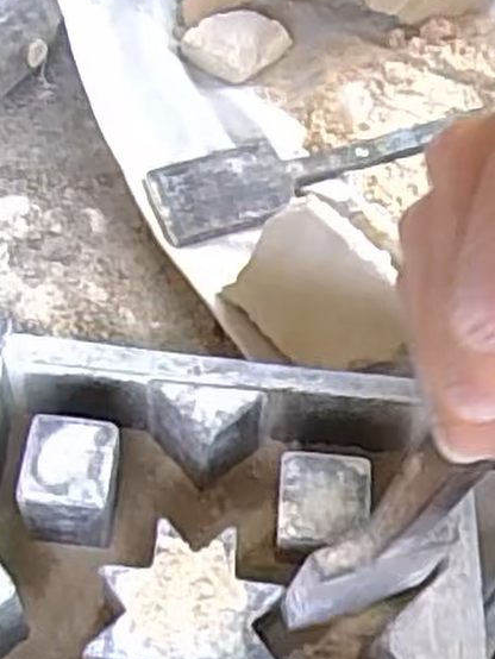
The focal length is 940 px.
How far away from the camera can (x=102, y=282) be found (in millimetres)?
616

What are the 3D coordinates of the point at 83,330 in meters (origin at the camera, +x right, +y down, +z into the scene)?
(-0.104, -0.001, 0.599)

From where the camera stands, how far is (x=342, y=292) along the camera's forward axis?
1.820 ft

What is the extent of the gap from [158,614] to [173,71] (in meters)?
0.45

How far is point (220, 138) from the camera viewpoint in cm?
68.6

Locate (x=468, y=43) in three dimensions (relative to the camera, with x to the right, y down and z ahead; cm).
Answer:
(17.7, -23.0, 74.5)

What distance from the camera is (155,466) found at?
0.48 meters

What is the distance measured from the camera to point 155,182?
644mm

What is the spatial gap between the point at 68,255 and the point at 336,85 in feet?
0.83

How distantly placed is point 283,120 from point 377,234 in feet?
0.45

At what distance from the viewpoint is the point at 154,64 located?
0.72 metres

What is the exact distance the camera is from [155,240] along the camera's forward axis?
0.64m

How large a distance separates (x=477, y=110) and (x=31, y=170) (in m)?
0.34

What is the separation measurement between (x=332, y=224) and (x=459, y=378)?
0.36m

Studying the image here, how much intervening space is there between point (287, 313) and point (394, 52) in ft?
0.90

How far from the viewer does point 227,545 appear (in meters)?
0.41

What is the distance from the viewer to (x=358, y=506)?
0.42m

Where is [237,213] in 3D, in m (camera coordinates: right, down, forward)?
(-0.007, -0.079, 0.638)
